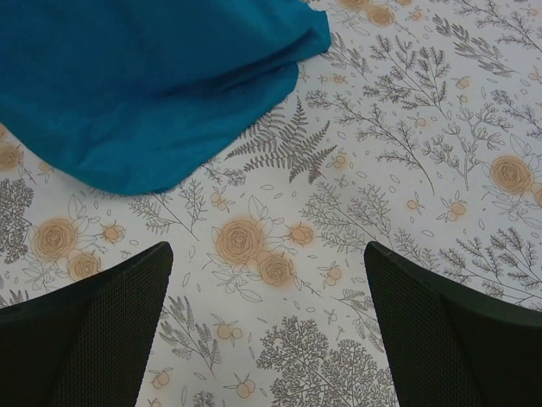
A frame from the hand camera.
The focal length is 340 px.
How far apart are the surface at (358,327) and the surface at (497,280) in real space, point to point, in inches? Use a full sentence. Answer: The segment joining the surface at (358,327) and the surface at (497,280) has a length of 5.1 inches.
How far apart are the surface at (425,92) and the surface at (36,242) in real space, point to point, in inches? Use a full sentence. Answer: The segment joining the surface at (425,92) and the surface at (36,242) has a length of 16.1 inches.
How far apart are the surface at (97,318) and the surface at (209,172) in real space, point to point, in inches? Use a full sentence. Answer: The segment joining the surface at (97,318) and the surface at (209,172) has a length of 9.8 inches.
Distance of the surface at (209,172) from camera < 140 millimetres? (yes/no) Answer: No
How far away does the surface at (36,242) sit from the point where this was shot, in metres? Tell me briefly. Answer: The surface at (36,242) sits 0.309 metres from the camera.
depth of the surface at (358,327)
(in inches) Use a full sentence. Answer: Relative to the camera, the surface at (358,327) sits at a depth of 11.0 inches.
